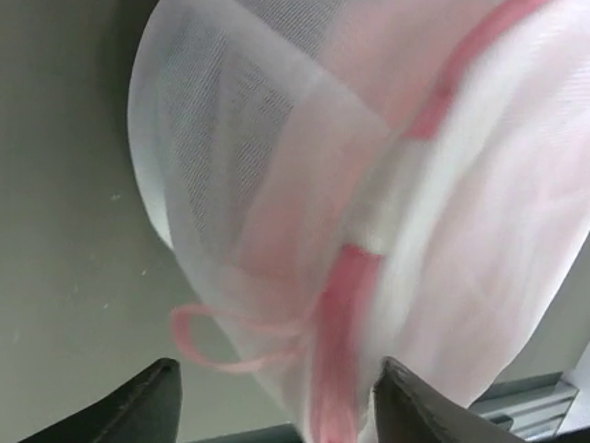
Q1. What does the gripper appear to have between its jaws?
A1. A sheer mesh fabric bag

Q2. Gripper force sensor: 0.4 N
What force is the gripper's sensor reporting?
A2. 0.4 N

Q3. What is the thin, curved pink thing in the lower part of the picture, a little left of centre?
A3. A loop of cord or ribbon

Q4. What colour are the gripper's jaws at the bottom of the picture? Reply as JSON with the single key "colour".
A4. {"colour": "black"}

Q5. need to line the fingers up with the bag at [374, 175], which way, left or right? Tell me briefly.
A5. Confirmed: right.

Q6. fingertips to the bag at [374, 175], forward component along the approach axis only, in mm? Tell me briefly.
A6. About 27 mm.

